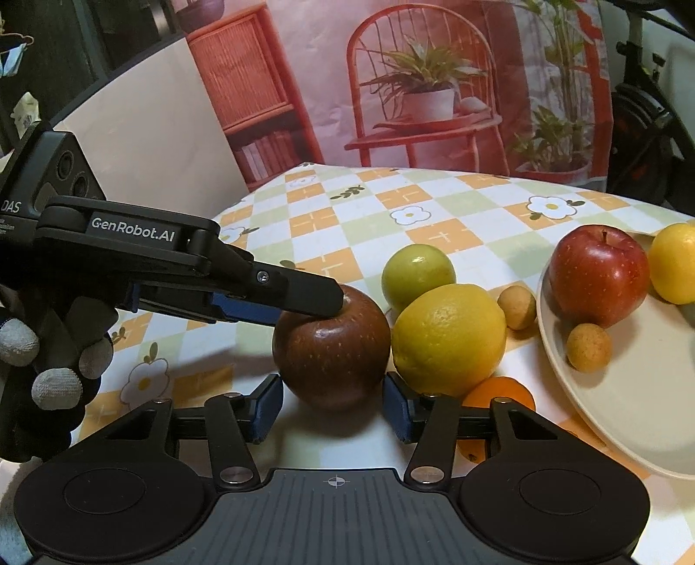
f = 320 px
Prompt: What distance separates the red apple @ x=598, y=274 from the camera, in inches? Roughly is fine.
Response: 5 in

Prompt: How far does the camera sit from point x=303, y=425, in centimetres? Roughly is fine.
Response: 17 cm

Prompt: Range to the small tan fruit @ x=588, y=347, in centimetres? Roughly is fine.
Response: 12 cm

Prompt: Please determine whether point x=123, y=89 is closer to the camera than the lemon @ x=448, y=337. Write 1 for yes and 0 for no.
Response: 0

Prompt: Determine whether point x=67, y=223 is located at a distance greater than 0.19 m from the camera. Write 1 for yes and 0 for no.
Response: 0

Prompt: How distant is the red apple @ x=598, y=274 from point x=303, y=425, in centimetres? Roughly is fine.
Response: 18 cm

